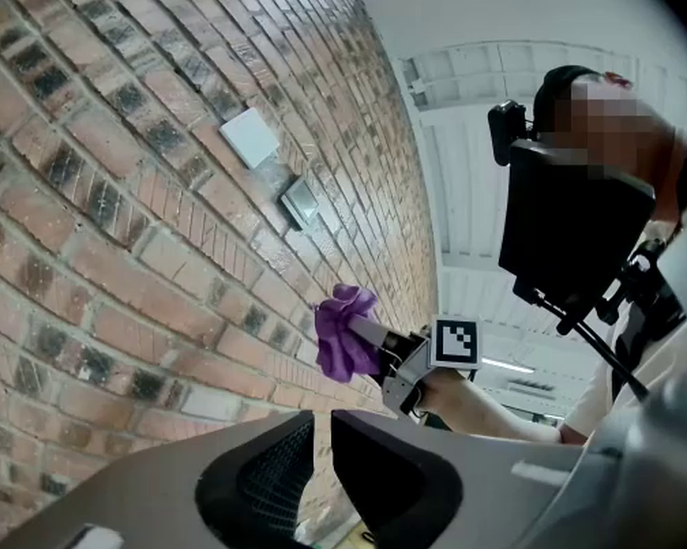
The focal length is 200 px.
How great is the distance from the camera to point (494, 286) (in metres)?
2.205

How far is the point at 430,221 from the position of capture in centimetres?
146.6

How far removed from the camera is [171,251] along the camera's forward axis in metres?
0.228

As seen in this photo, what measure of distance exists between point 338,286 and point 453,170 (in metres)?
1.692

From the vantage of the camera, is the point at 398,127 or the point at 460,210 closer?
the point at 398,127

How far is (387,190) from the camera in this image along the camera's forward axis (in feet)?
2.659

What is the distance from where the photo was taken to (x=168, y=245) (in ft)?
0.735

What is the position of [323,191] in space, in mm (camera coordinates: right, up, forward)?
(-45, 204, 490)

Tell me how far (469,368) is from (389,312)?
2.422 ft

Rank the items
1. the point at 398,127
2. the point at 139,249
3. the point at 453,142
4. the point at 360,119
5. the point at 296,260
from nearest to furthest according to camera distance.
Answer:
the point at 139,249, the point at 296,260, the point at 360,119, the point at 398,127, the point at 453,142

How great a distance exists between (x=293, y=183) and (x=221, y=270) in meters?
0.234

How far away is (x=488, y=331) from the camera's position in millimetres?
2739

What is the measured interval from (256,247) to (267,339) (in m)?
0.186

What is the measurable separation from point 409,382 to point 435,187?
183.8 cm

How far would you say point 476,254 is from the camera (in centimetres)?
202.2

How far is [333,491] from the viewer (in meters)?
0.752

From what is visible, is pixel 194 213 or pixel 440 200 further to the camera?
pixel 440 200

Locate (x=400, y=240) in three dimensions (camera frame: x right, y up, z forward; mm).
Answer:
(265, 161, 967)

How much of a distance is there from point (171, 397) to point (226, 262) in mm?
241

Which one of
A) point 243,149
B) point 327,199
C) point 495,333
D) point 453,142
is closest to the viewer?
point 243,149

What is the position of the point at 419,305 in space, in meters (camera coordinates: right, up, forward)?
(0.559, -0.222, 1.482)

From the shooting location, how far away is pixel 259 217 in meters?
0.349

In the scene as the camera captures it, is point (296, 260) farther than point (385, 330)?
Yes
